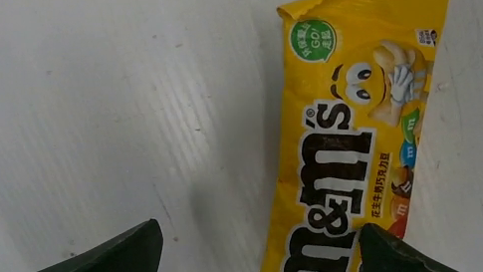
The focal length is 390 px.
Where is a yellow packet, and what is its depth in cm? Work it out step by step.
Pixel: (361, 43)
Endpoints: (281, 137), (416, 152)
Size in pixels = sqrt((416 - 281)^2 + (152 - 137)^2) = 136 px
True size: about 5.1 cm
Depth = focal length * true size / size in pixels = 390 * 5.1 / 136 = 14.6 cm
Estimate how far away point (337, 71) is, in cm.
13.5
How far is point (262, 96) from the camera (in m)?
0.16
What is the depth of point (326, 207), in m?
0.15
